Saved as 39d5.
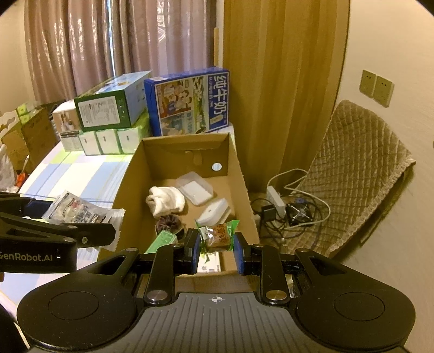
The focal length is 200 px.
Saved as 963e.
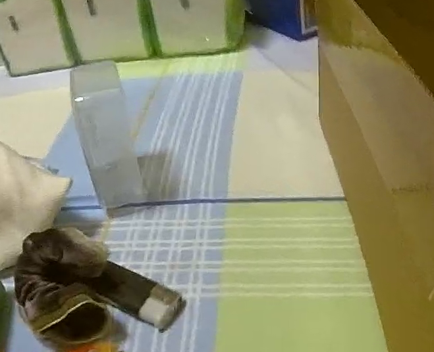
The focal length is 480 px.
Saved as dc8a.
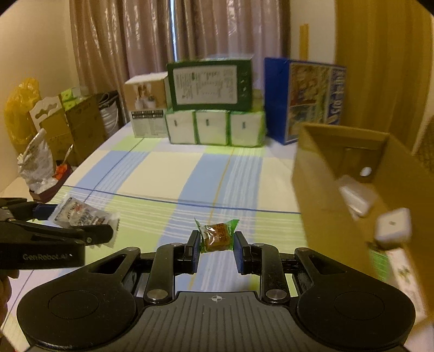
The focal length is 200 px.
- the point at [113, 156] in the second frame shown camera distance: 29.7 centimeters
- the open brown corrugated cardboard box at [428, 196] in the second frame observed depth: 16.0 centimeters
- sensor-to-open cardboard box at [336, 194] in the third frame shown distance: 18.4 centimeters
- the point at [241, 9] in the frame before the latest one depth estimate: 47.7 centimeters
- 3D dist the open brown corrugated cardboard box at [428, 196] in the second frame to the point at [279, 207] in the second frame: 15.7 centimeters
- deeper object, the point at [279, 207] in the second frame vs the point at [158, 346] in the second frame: the point at [279, 207] in the second frame
